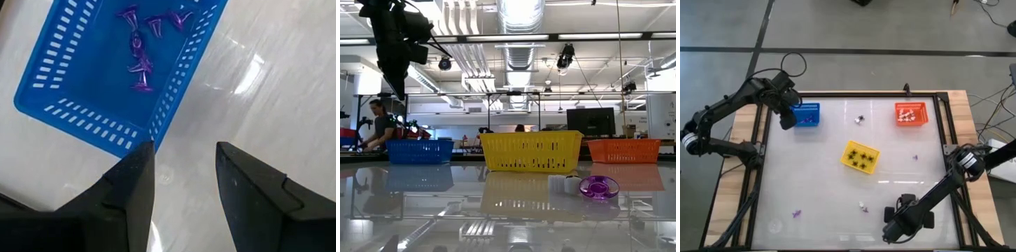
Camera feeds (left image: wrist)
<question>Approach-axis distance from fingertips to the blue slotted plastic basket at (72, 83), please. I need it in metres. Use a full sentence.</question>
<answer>The forward distance from the fingertips along the tool axis to the blue slotted plastic basket at (72, 83) is 0.150 m.</answer>
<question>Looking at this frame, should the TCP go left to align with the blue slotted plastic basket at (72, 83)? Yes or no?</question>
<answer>Yes</answer>
